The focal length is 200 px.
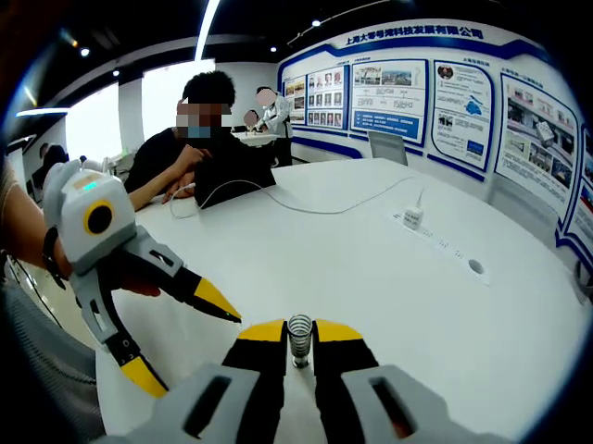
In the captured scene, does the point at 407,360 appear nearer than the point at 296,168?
Yes

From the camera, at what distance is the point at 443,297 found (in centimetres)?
20.7

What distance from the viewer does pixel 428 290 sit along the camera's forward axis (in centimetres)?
22.0

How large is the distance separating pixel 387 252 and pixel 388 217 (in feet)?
0.429

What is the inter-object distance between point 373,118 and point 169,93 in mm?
3937

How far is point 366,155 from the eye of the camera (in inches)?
97.66

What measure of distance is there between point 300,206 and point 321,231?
0.107 metres

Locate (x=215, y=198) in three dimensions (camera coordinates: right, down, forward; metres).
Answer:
(-0.210, -0.075, 0.446)

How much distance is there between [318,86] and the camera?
2731mm

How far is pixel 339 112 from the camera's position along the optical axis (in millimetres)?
2591

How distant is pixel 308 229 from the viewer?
352 millimetres

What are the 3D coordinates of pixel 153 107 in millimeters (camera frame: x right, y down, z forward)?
(-3029, -2495, 2553)

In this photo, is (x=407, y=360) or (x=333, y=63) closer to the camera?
(x=407, y=360)

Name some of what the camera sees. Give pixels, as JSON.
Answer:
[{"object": "spring", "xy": [300, 335]}]

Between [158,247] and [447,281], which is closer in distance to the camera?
[158,247]

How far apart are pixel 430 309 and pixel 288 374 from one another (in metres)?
0.188

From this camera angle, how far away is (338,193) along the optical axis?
0.504 metres

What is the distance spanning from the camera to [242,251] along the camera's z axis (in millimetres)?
297
